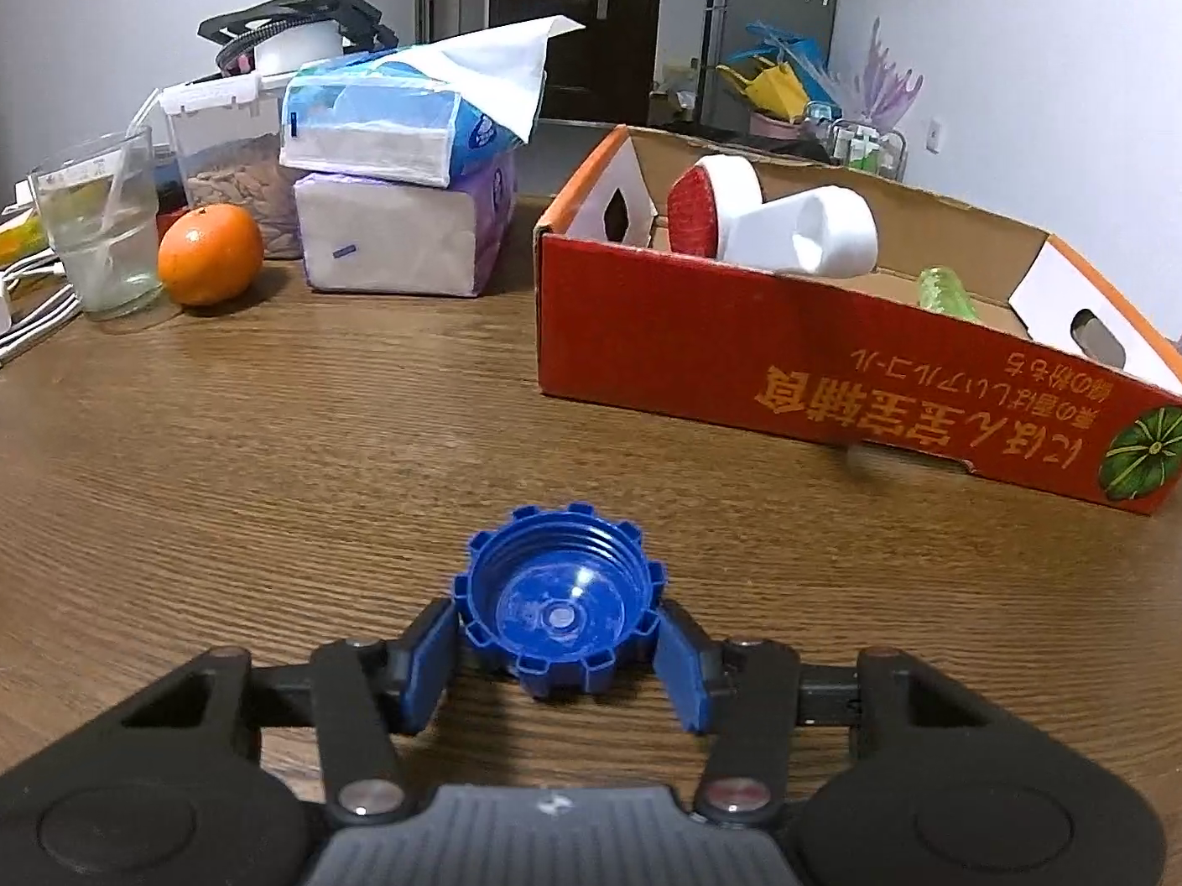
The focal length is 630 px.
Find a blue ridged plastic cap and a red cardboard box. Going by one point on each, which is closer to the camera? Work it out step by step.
Blue ridged plastic cap: pixel (558, 595), depth ≈ 16.5 cm
Red cardboard box: pixel (642, 325), depth ≈ 22.4 cm
Depths: 16.5 < 22.4
Answer: blue ridged plastic cap
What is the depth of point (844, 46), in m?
1.982
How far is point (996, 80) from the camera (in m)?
1.007
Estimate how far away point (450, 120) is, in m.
0.258
